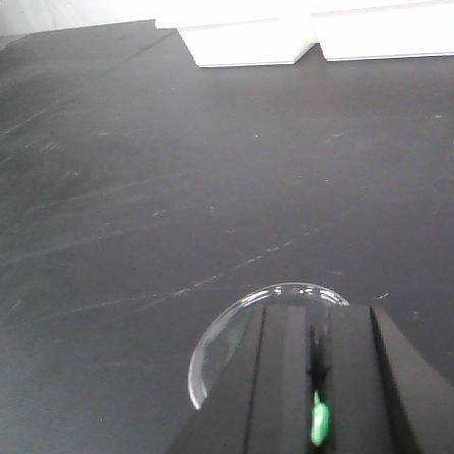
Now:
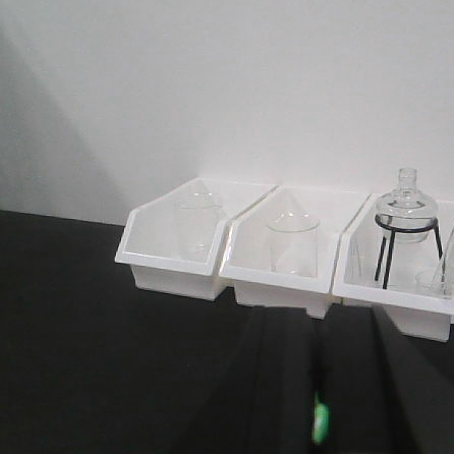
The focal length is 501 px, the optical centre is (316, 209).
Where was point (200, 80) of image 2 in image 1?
out of view
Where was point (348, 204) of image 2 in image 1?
out of view
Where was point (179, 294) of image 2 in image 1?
[251, 64]
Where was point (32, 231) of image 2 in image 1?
[93, 36]
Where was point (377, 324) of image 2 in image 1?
on the gripper
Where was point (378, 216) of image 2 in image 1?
out of view
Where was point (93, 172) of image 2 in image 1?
out of view
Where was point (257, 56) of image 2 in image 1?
out of view
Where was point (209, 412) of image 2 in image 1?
on the gripper
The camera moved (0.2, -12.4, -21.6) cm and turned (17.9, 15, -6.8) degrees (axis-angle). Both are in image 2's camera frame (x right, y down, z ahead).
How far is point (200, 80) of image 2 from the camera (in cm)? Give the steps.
Same point in image 1: out of view, so can't triangulate
Depth by eye ≈ 83.0 cm
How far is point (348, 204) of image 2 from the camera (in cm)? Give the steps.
Same point in image 1: out of view, so can't triangulate
Depth by eye ≈ 81.1 cm
